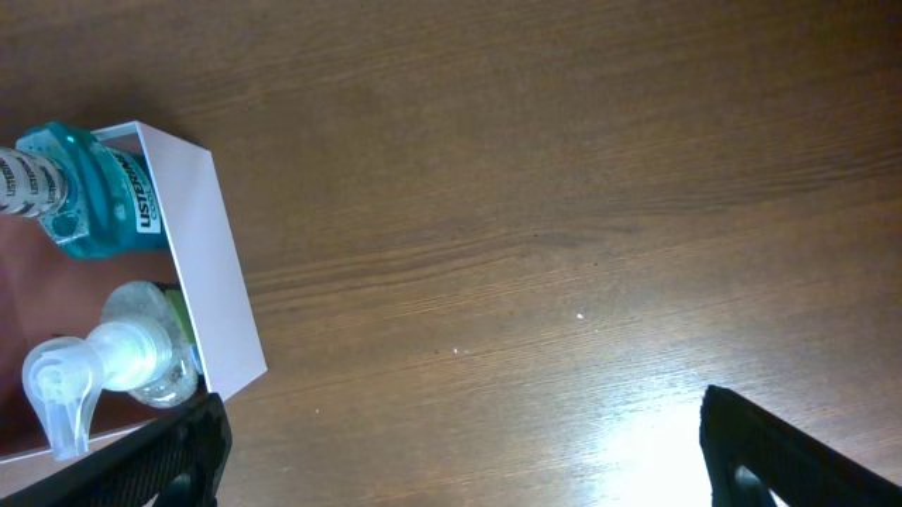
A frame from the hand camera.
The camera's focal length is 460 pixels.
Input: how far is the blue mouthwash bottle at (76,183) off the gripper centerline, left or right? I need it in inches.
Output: 7.9in left.
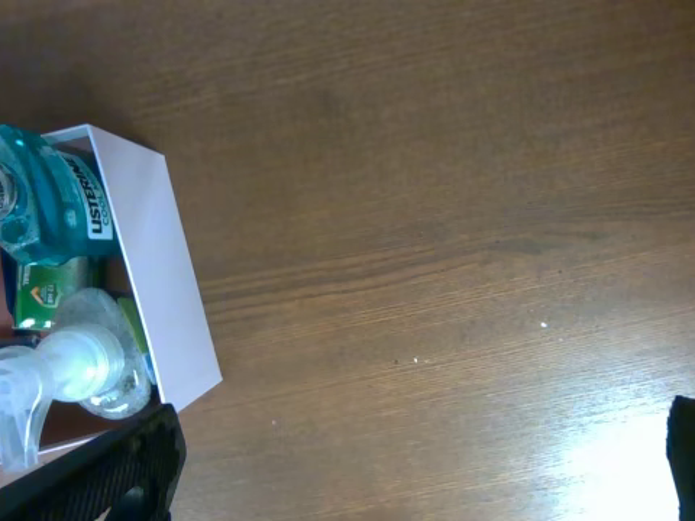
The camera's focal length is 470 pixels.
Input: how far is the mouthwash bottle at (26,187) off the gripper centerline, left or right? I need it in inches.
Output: 7.9in left.
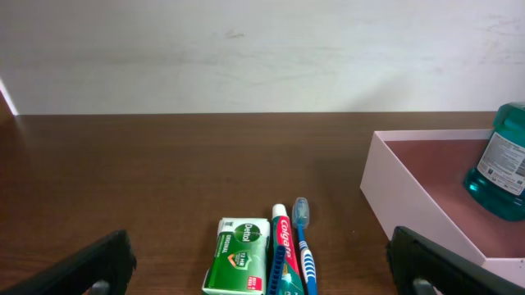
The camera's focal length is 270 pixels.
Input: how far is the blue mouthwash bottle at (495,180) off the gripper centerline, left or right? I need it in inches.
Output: 11.4in right.
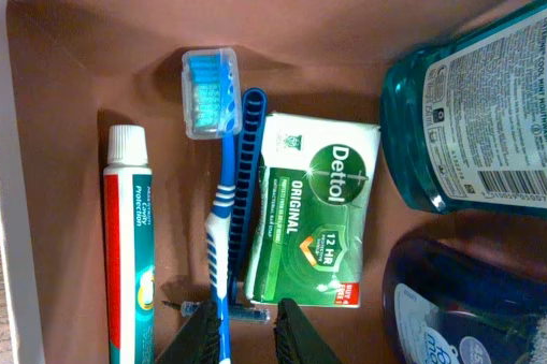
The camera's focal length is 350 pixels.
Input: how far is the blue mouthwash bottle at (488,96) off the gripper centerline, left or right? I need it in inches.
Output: 3.1in right.
